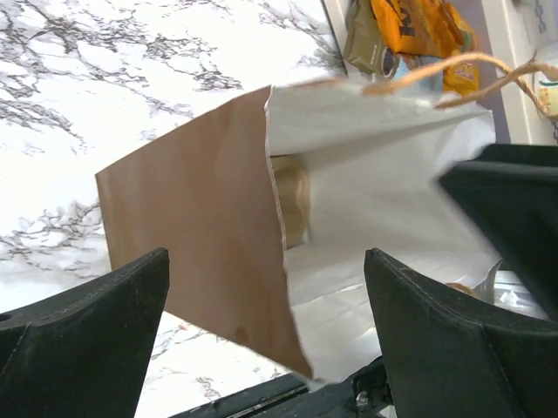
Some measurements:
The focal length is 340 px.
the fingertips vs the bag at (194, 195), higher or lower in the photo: lower
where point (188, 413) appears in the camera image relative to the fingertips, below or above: below
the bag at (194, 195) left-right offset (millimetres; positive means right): -36
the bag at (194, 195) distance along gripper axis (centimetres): 3.3
